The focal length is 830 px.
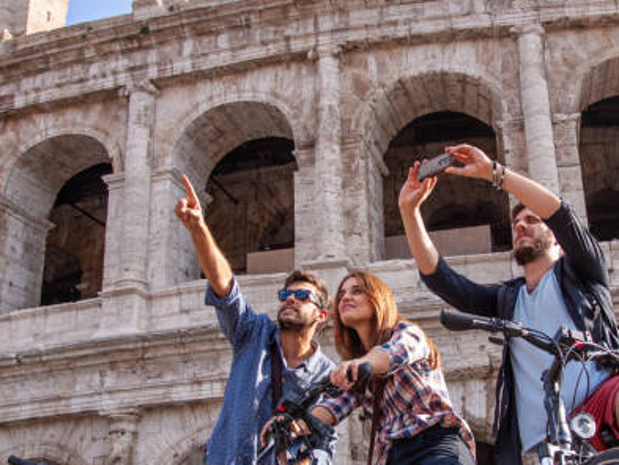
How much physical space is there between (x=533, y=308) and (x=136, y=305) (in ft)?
28.6

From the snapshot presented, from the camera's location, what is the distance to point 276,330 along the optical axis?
13.5 ft

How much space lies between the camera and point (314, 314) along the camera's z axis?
4.04 meters

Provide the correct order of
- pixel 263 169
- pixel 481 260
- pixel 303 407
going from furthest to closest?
1. pixel 263 169
2. pixel 481 260
3. pixel 303 407

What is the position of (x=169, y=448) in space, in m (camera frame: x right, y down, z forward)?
(-1.84, 2.84, 11.01)

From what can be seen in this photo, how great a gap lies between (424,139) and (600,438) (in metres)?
11.8

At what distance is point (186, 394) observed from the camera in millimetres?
11043

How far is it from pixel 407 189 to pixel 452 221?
11.8 meters

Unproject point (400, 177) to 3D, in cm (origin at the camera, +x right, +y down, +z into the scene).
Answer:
(163, -98, 1484)

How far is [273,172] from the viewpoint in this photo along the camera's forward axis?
52.0 feet

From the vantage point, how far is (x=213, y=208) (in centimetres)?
1586

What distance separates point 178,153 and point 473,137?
5.18 m

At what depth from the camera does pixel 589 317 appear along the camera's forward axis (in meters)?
3.40

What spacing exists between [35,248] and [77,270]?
3.75 m

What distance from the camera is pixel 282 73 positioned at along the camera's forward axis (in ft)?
41.6

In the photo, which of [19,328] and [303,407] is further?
[19,328]

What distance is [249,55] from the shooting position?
12.7 metres

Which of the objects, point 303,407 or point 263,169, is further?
point 263,169

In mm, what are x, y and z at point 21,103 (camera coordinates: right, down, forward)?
(-4642, -2081, 13750)

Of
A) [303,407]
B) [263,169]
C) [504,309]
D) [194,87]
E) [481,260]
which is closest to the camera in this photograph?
[303,407]

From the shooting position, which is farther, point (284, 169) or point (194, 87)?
point (284, 169)

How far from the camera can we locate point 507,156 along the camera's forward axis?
37.2 ft

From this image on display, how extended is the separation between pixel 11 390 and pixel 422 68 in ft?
24.5
